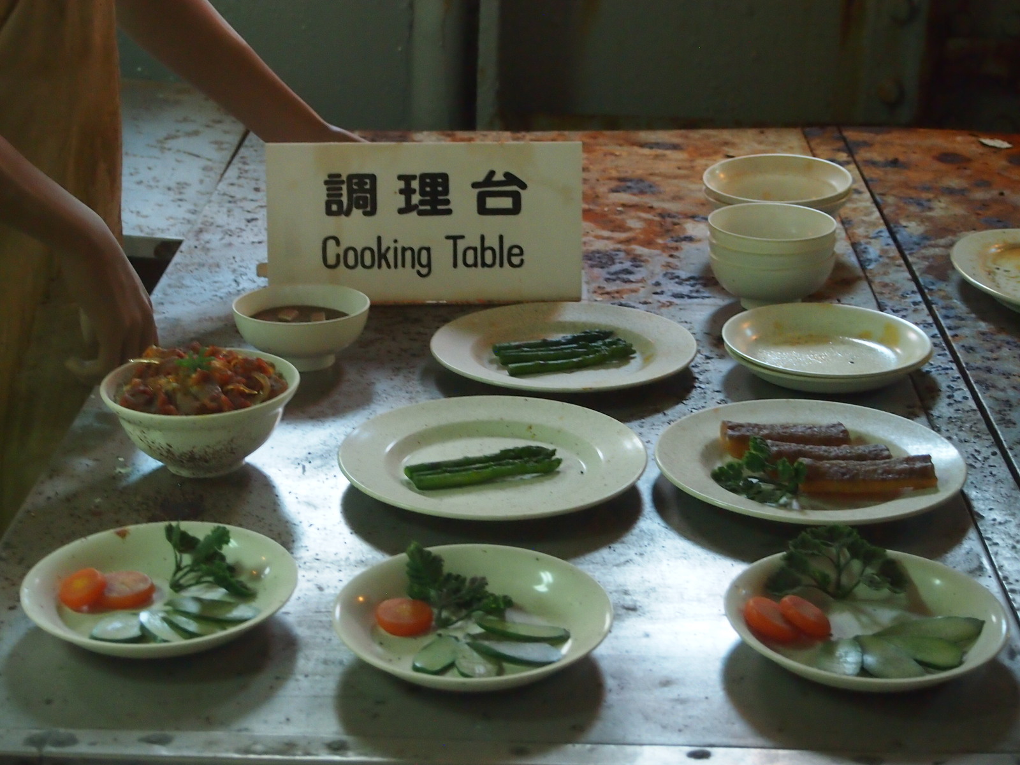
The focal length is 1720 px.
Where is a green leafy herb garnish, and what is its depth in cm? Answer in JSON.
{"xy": [836, 564], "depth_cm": 113.2}
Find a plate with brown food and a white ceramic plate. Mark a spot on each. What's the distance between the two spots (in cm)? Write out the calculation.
Plate with brown food: pixel (811, 460), depth ≈ 127.1 cm
White ceramic plate: pixel (863, 423), depth ≈ 135.9 cm
Offset in the image plane ≈ 6.2 cm
Depth offset = 135.9 − 127.1 = 8.8 cm
Total distance = √(offset in the image plane² + depth offset²) = √(6.2² + 8.8²) = 10.8 cm
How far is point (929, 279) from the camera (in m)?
1.72
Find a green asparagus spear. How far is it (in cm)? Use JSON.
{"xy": [482, 473], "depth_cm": 127.5}
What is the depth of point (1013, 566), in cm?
118.7
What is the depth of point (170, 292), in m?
1.68
